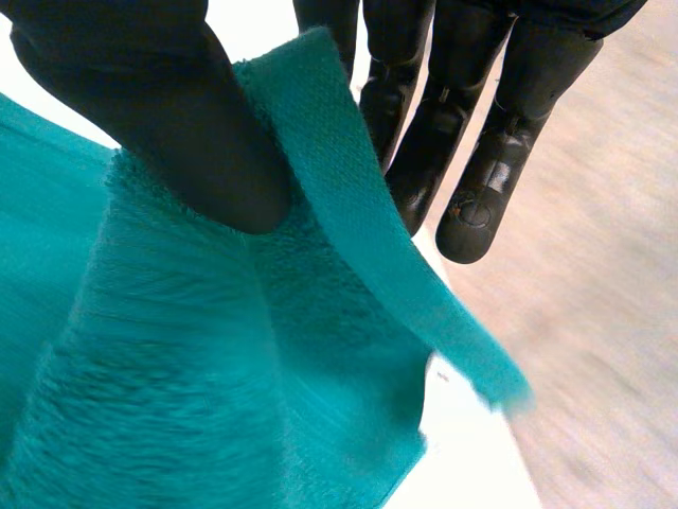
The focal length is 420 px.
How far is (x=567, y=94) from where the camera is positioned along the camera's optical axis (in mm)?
649

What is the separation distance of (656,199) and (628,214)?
1.38 inches

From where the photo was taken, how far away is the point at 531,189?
65.4 centimetres

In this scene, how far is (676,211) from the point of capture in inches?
20.74

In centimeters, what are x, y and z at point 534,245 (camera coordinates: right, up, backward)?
(30.3, 0.8, -63.2)

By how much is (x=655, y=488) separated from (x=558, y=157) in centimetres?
44.8

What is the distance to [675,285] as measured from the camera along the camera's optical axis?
51.1cm

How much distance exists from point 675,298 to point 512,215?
23.6 centimetres

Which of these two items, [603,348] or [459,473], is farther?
[603,348]

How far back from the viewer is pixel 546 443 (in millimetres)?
561

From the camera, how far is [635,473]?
49.6 cm

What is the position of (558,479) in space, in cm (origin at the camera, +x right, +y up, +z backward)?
(29.4, -30.1, -54.3)

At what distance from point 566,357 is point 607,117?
354 millimetres

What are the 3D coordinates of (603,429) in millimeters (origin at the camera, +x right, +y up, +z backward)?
(341, -227, -525)

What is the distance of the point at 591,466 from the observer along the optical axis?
525mm

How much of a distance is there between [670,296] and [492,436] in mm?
280

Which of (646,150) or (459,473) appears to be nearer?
(459,473)

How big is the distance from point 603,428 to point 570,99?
1.568 ft

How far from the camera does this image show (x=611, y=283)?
0.56 m

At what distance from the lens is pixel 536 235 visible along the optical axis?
633 millimetres
